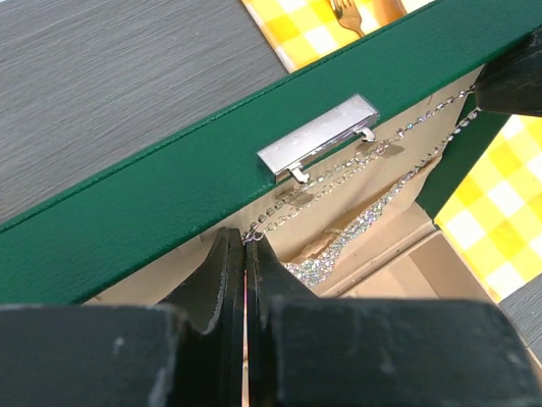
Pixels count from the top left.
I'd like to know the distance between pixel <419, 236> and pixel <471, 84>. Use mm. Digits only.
150
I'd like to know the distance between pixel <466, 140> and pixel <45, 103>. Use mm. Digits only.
312
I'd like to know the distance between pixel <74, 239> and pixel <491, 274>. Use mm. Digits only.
328
